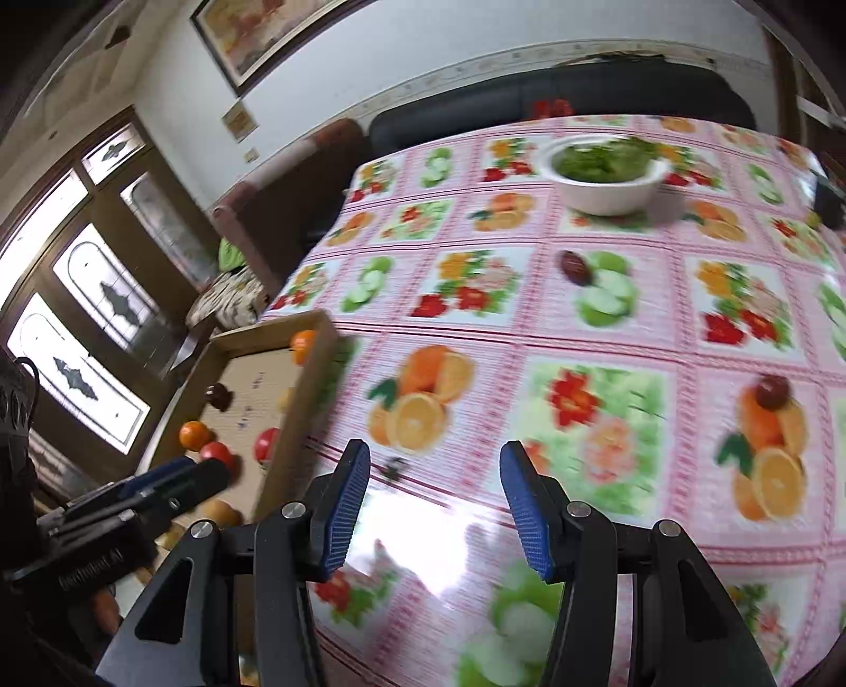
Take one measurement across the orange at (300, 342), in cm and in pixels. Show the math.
True span: about 3.0 cm
Endpoints: (294, 360), (306, 329)
Span in the image = sqrt((306 - 294)^2 + (360 - 329)^2) = 33 px
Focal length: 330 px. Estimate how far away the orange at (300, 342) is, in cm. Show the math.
Depth = focal length * true span / span in the image = 330 * 3.0 / 33 = 30.0 cm
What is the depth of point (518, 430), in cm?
18.8
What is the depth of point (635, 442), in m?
0.153
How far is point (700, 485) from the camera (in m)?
0.120
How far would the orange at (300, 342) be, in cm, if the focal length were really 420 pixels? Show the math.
Depth = focal length * true span / span in the image = 420 * 3.0 / 33 = 38.2 cm
